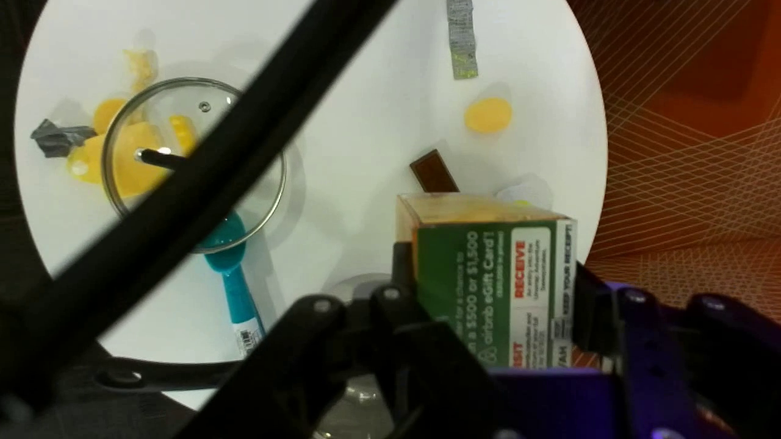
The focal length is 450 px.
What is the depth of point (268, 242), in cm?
48.2
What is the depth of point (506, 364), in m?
0.140
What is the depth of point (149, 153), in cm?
37.8
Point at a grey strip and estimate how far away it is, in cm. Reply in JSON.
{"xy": [462, 22], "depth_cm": 44.7}
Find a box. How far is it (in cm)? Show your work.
Position in the image: (495, 261)
Edges: (416, 277), (573, 284)
Size in the image = sqrt((573 - 416)**2 + (284 - 277)**2) = 157 px
Physical size ~ 4.9 cm
Depth = focal length * physical size / size in the image = 450 * 4.9 / 157 = 14.0 cm
